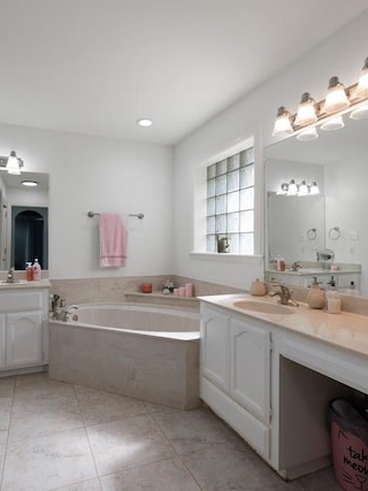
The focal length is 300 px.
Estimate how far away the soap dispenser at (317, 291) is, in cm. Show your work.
Edges: (315, 277), (315, 309)
True size ≈ 20.9 cm
Size in pixels = 309 - 277 = 32 px
Distance = focal length · true size / size in pixels = 300 · 20.9 / 32 = 195.9 cm
